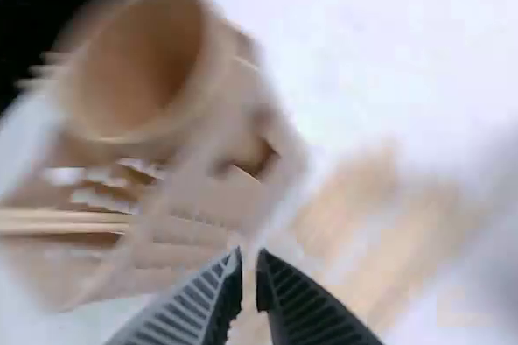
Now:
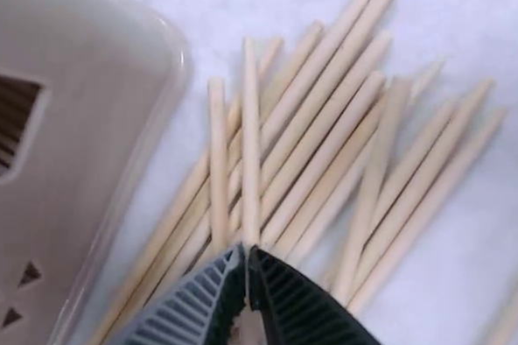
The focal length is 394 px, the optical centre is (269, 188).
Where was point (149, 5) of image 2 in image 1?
[310, 140]
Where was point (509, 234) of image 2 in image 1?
[457, 252]
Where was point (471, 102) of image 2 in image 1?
[442, 194]
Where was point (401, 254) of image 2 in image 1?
[407, 255]
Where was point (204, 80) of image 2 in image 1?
[328, 172]
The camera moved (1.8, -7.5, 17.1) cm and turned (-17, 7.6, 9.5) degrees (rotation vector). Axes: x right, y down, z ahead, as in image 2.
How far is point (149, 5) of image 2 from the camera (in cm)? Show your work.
Match in image 1: (310, 140)
Lens distortion: small
With the camera's turn undone = (310, 140) rotated by (17, -7.6, -9.5) degrees = (239, 11)
Shift in x = 239 - 149 = 90 px
Pixels from centre = 239 - 269 = -30 px
Depth = (focal length × move right - pixels from centre × move ahead) / shift = (394 × 1.8 - (-30) × 17.1) / 90 = (709.2 - (-513)) / 90 = 1222.2 / 90 = 13.6 cm
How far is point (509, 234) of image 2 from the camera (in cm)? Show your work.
Match in image 1: (457, 252)
Lens distortion: small
With the camera's turn undone = (457, 252) rotated by (17, -7.6, -9.5) degrees = (395, 108)
Shift in y = 108 - 234 = -126 px
Pixels from centre = 108 - 188 = -80 px
Depth = (focal length × move down - pixels from centre × move ahead) / shift = (394 × (-7.5) - (-80) × 17.1) / (-126) = (-2955 - (-1368)) / (-126) = -1587 / (-126) = 12.6 cm
